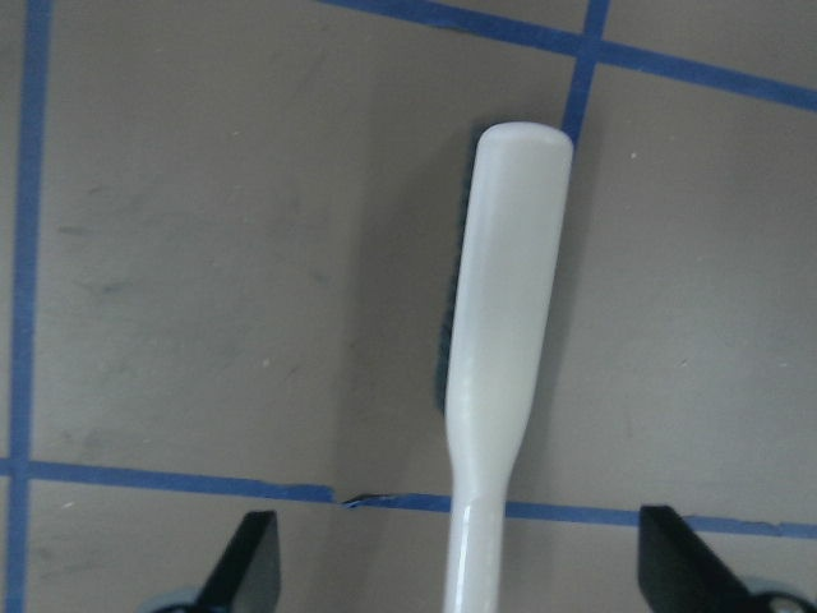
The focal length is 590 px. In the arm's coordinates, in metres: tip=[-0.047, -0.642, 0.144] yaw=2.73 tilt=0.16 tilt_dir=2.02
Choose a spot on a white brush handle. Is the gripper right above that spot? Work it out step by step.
White brush handle: at (524, 158)
Where the gripper would land: (400, 366)
Error right in the image ≈ 0.048 m
Error up in the image ≈ 0.100 m
Image right, in the arm's axes = (cos(yaw), sin(yaw)) = (cos(2.73), sin(2.73)) = (-0.916, 0.400)
Image up, in the arm's axes = (-sin(yaw), cos(yaw)) = (-0.400, -0.916)
Move = error right * image right + error up * image up = 0.048 * (-0.916, 0.400) + 0.100 * (-0.400, -0.916) = (-0.084, -0.072) m
Goal = tip + move = (-0.047, -0.642) + (-0.084, -0.072) = (-0.131, -0.714) m
Distance to move = sqrt((-0.084)^2 + (-0.072)^2) = 0.111 m
Lined up (within 0.02 m)? 0.111 >= 0.02, so no
